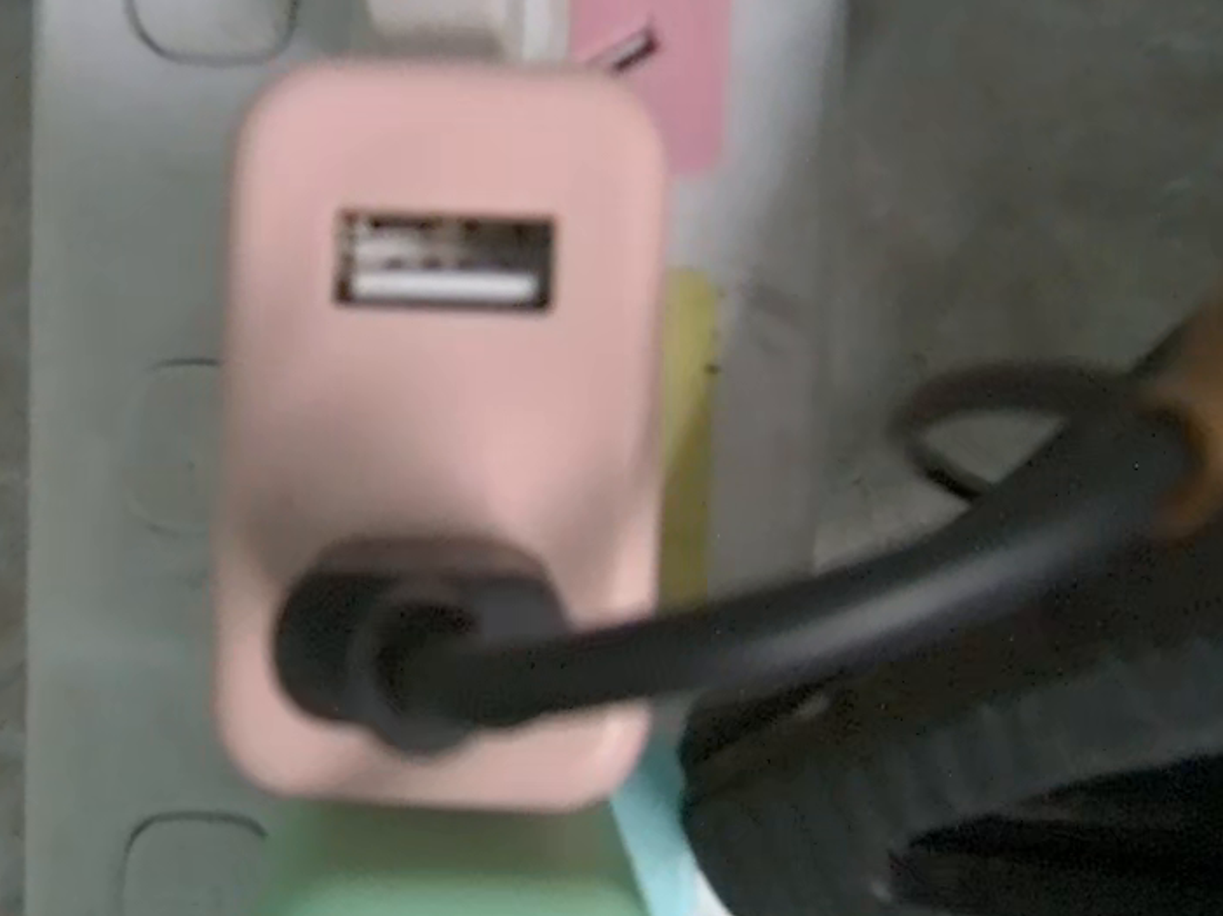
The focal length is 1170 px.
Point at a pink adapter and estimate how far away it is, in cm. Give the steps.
Pixel: (450, 195)
Edges: (224, 425), (657, 444)
Span in pixels = √((657 − 224)² + (444 − 425)²) = 433 px
True span ≈ 2.7 cm
Distance from the camera = focal length × true span ÷ span in pixels = 1170 × 2.7 ÷ 433 = 7.3 cm
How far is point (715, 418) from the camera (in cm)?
12.2
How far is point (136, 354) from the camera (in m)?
0.12
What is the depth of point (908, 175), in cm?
13.7
